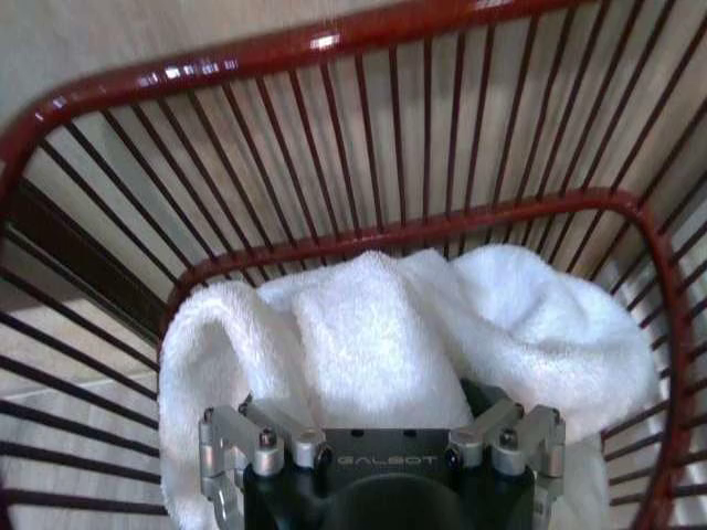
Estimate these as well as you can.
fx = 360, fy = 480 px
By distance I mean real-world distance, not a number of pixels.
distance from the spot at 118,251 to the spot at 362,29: 25.1 cm
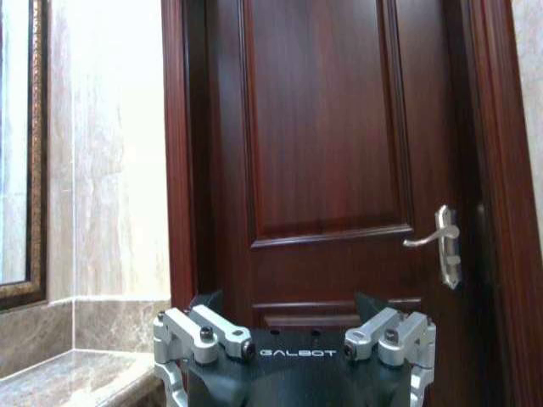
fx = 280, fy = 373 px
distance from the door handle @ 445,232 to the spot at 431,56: 32.9 cm
